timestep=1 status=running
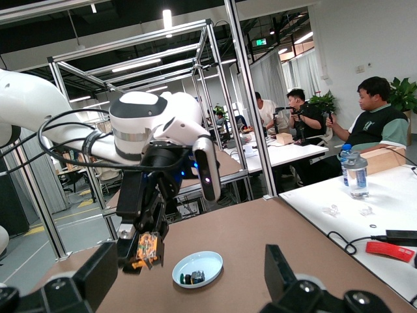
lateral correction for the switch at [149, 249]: Left.
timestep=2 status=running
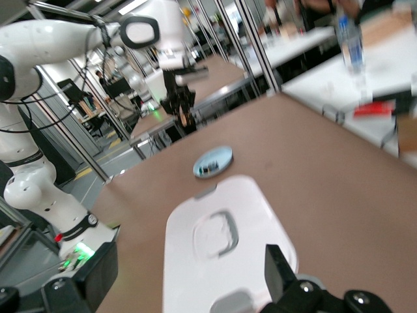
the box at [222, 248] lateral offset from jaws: Right by 3.7 cm.
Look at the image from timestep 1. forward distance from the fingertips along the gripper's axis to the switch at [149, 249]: 24.4 cm.
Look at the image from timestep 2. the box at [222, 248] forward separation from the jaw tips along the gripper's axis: 29.1 cm.
